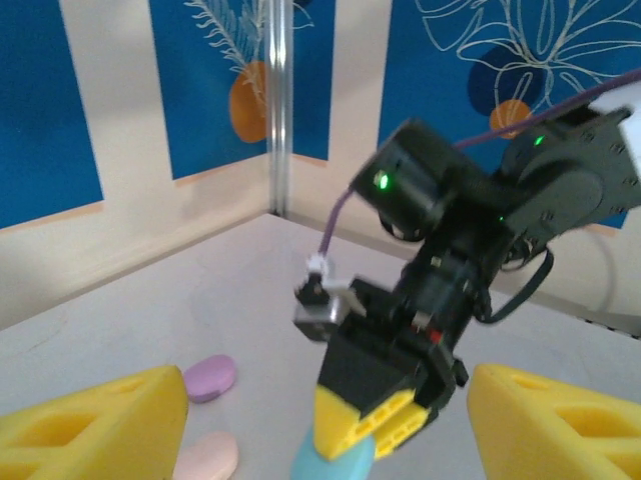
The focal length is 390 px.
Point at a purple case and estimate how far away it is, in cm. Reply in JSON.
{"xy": [210, 377], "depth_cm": 42.8}
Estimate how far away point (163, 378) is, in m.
0.082
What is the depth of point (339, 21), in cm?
72.7
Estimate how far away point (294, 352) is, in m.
0.500
